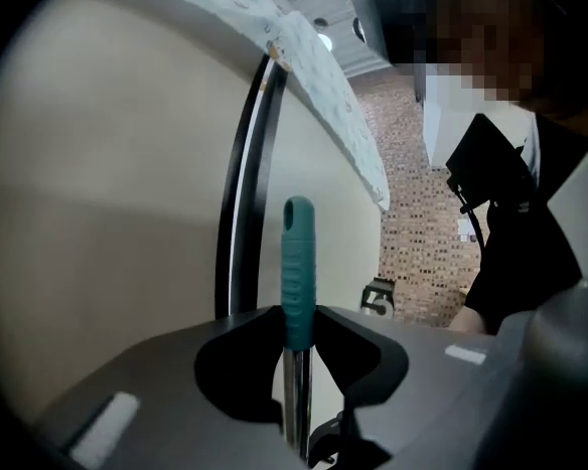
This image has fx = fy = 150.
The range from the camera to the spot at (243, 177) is 14.5 cm.
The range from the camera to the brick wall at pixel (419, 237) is 177.9 cm.
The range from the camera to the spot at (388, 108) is 207.6 cm.
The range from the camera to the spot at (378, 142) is 221.2 cm.
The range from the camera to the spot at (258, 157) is 14.3 cm.
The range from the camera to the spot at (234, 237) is 14.1 cm.
